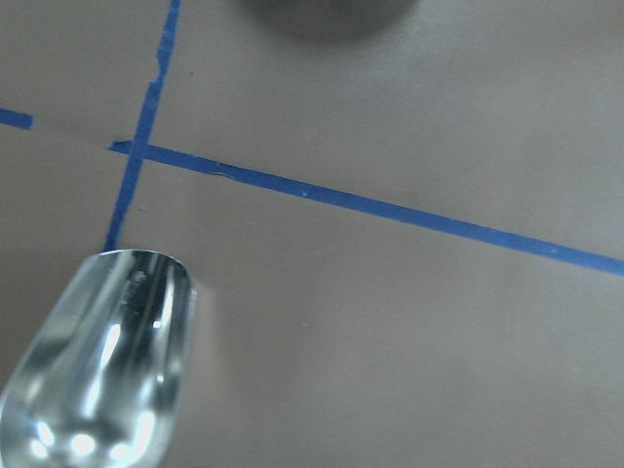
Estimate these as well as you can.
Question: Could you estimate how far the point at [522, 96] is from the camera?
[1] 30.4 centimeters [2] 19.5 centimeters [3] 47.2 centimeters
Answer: 1

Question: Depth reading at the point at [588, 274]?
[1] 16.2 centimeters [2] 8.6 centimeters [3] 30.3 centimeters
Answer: 3

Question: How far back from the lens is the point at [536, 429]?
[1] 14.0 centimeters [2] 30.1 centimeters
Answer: 2

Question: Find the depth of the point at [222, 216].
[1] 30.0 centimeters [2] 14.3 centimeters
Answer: 1

